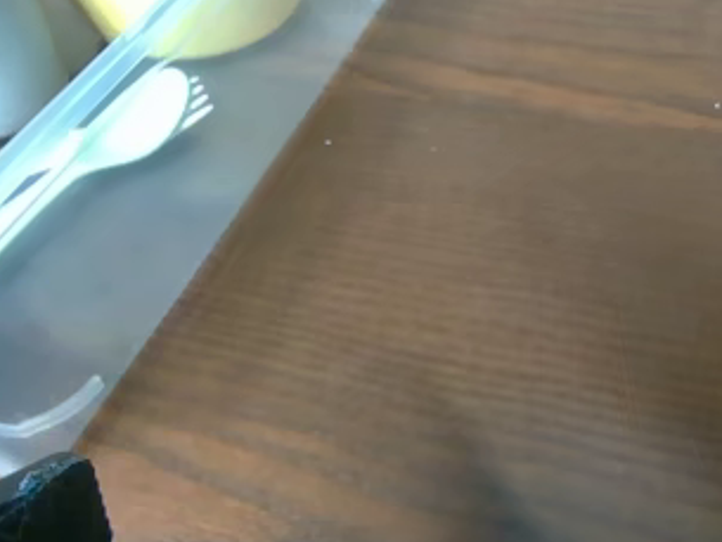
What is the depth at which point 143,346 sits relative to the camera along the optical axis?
0.866 ft

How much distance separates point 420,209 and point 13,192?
0.146 metres

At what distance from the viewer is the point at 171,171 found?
0.239 metres

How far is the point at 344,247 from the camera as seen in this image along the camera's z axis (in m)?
0.278

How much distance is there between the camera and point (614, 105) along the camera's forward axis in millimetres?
305

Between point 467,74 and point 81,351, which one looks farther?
point 467,74

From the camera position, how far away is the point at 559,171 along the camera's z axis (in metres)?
0.287

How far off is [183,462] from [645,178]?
0.618 feet

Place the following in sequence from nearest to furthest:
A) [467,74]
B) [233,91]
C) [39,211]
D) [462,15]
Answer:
[39,211]
[233,91]
[467,74]
[462,15]

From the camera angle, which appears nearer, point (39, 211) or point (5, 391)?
point (39, 211)

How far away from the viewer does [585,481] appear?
0.705 ft

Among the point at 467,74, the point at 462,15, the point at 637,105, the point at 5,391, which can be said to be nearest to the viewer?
the point at 5,391

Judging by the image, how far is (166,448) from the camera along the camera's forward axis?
240mm

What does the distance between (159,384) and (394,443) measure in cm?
7.9

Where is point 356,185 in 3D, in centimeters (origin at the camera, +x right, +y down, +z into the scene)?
(-0.1, -3.3, 29.5)

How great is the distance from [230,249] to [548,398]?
0.410ft

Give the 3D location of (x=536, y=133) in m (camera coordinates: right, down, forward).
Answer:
(0.070, -0.055, 0.300)

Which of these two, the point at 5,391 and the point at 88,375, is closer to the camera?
the point at 5,391

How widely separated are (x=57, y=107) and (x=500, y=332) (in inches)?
5.65

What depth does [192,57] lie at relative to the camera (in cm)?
21.8

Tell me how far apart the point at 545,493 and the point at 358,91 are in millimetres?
187

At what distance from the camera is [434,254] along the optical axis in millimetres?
271

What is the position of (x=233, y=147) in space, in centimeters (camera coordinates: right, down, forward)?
(-4.3, -4.2, 27.0)
